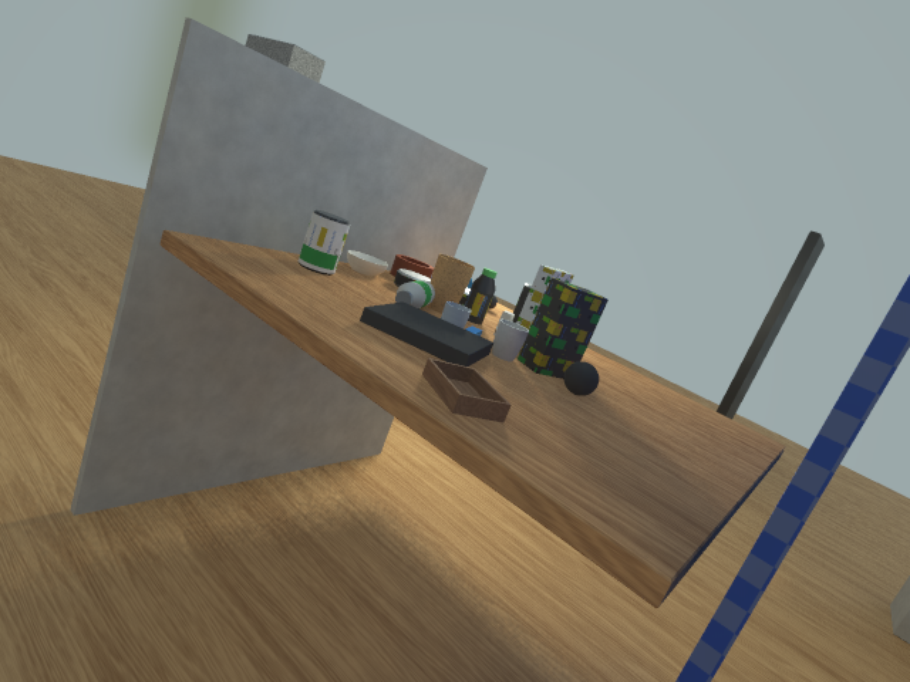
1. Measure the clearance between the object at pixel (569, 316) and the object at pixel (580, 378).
roughly 3.9 cm
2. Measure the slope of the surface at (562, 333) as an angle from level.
roughly 90 deg
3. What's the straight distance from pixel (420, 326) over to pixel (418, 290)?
roughly 17.6 cm
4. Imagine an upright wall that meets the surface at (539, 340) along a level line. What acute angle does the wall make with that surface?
roughly 0 deg
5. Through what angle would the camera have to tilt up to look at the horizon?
roughly 13 deg
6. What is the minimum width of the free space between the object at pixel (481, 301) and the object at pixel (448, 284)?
roughly 1.2 cm
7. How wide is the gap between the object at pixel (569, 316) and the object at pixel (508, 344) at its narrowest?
roughly 1.0 cm
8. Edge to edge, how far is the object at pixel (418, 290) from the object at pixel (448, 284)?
roughly 1.0 cm
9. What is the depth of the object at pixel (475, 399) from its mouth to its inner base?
roughly 2.0 cm
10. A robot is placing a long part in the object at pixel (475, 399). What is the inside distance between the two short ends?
roughly 10.0 cm
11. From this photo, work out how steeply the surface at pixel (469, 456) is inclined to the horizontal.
roughly 90 deg
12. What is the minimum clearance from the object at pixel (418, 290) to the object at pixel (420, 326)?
roughly 0.8 cm
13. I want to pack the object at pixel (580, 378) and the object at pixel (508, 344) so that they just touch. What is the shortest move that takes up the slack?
roughly 8.9 cm
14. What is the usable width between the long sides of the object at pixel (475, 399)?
roughly 6.4 cm
